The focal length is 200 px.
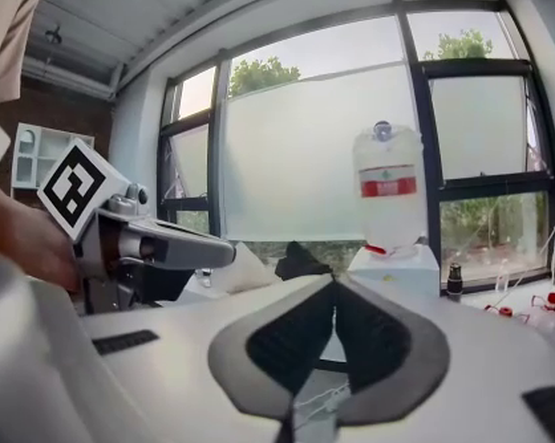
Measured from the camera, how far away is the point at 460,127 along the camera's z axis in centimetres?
80.5

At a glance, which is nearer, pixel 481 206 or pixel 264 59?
pixel 481 206

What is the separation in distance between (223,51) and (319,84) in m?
1.16

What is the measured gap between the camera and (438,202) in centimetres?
90.7

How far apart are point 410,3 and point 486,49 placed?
71.2cm

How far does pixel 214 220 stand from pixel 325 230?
944 mm

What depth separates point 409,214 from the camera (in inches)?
21.22

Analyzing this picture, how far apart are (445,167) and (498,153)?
413mm

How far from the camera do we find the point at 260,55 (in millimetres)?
1473

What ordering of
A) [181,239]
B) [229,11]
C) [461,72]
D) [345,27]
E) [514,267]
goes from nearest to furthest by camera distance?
[181,239] < [461,72] < [514,267] < [345,27] < [229,11]

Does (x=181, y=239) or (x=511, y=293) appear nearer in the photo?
(x=181, y=239)

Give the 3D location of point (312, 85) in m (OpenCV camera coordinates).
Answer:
(0.213, -1.003, 1.258)

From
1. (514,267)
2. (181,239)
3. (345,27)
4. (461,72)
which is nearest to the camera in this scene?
(181,239)

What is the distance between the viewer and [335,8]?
979mm

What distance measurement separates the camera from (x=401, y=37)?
2.670 feet

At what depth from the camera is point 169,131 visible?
2076 millimetres

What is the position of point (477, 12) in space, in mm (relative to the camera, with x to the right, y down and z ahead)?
(1429, -1579, 476)

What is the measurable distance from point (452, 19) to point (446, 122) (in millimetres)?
952

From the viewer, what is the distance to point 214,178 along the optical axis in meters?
1.73

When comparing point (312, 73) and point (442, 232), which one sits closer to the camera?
point (442, 232)

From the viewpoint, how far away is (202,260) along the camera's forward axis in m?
0.21

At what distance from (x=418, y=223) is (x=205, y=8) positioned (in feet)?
7.55

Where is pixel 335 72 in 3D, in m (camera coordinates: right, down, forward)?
(0.364, -1.077, 1.151)
